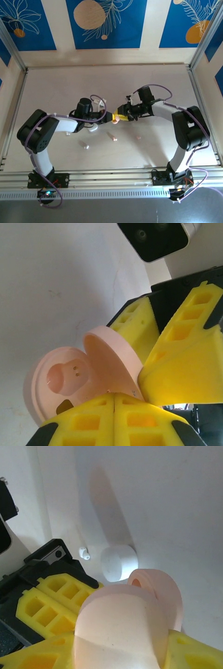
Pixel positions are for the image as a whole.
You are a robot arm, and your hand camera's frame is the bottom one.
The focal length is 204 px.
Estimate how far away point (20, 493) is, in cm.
60.8
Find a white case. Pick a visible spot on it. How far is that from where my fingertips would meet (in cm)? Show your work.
Where the fingertips would meet: at (121, 642), depth ≈ 9.4 cm
White case: at (118, 562), depth ≈ 21.5 cm
Forward = object depth - fingertip depth = 21.5 - 9.4 = 12.1 cm
Right of the fingertips ≈ -0.1 cm
Down from the fingertips ≈ -4.1 cm
Total distance = sqrt(forward^2 + right^2 + down^2) = sqrt(12.1^2 + (-0.1)^2 + (-4.1)^2) = 12.8 cm
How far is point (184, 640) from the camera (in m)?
0.081
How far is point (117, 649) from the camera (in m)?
0.080
